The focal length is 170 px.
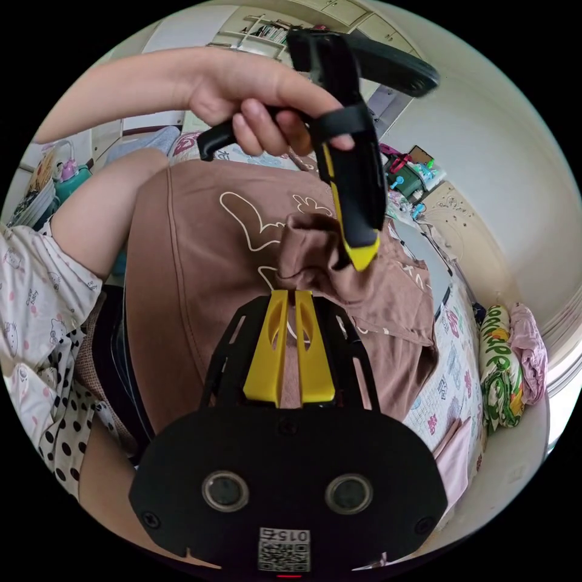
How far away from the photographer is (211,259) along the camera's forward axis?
0.643 ft

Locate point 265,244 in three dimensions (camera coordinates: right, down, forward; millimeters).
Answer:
(-34, -78, 245)

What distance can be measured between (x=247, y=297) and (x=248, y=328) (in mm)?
110

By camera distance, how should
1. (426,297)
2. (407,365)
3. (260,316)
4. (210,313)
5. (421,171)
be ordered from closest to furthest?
(260,316), (210,313), (407,365), (426,297), (421,171)

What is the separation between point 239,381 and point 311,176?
0.605 meters

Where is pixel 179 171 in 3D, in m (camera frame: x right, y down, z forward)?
(-0.216, -0.250, 0.247)

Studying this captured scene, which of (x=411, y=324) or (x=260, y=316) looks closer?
(x=260, y=316)

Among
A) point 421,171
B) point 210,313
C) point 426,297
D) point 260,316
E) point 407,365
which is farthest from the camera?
point 421,171

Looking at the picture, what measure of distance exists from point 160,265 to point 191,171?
0.240 m

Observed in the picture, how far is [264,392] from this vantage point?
61mm

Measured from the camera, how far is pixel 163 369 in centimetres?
12.4

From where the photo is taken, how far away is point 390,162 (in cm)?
169.0

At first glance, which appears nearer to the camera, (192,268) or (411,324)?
(192,268)

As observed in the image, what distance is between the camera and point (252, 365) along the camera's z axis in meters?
0.071

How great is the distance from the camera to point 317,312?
99mm

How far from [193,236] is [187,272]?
0.058 m

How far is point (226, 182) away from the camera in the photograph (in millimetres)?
282

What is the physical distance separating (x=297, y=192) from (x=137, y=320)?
411mm

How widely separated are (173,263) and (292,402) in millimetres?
203

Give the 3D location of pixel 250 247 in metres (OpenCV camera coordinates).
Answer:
(-0.053, -0.070, 0.231)

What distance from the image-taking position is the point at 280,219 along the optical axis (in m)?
0.294

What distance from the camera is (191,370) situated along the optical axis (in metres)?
0.136
